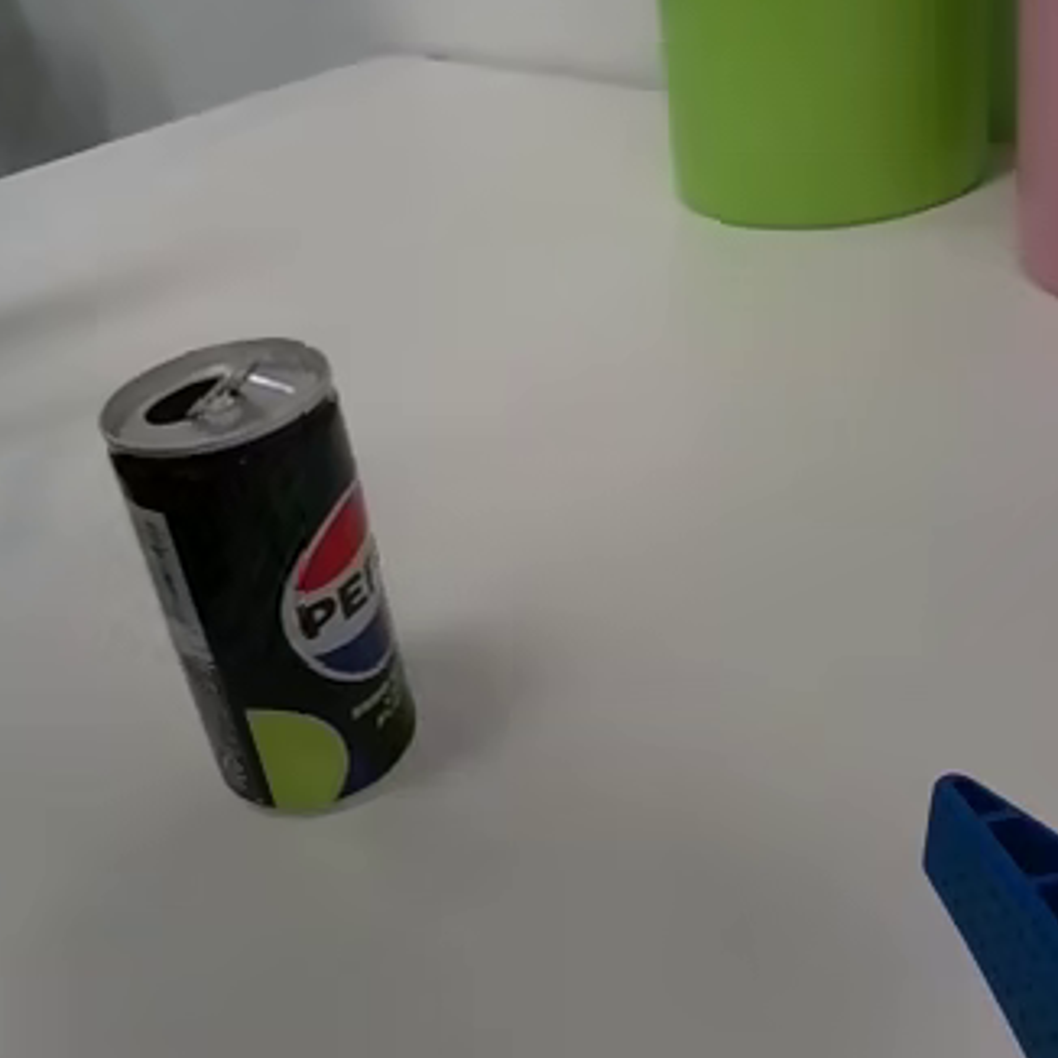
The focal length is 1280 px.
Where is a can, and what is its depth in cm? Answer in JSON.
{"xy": [267, 576], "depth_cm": 27.4}
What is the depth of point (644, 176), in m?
0.690
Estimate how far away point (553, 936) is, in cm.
26.5
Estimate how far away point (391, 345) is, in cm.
54.6
